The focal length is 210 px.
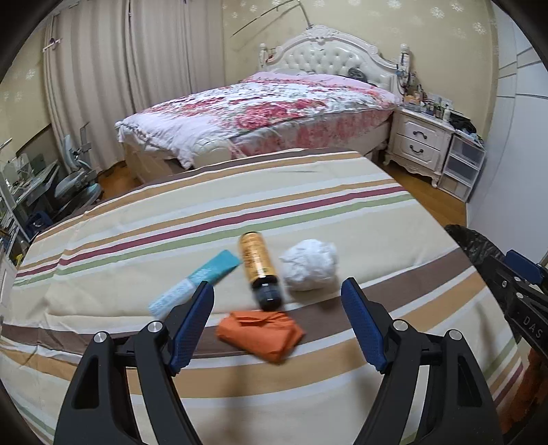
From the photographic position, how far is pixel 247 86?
1.499m

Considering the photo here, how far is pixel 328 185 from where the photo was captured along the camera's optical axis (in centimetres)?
27.3

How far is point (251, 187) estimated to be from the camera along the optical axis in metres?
0.279

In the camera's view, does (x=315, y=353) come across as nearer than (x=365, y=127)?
Yes

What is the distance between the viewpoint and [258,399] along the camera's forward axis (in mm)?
107

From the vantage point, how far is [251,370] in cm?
12.2

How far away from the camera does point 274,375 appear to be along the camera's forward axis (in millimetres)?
119

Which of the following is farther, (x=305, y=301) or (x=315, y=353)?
(x=305, y=301)

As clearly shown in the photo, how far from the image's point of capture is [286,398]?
107 mm

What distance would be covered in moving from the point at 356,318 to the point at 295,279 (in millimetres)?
68

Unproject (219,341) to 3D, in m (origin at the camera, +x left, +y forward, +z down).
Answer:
(0.043, 0.138, 0.084)

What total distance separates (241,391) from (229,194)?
8.99 inches

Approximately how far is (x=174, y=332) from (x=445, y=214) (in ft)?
5.501

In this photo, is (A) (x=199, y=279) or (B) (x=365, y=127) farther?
(B) (x=365, y=127)

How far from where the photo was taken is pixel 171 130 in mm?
537

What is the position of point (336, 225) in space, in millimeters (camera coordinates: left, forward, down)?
(-64, 219, -5)

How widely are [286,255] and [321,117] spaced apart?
2.410ft

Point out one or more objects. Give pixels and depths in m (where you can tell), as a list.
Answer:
- folded orange wrapper (261, 334): 0.131 m
- tufted white headboard (329, 58): 1.607 m
- striped cloth-covered table (308, 192): 0.265 m
- white nightstand (420, 144): 1.296 m
- pink floral quilt (274, 103): 0.688 m
- flat light-blue tube (195, 283)
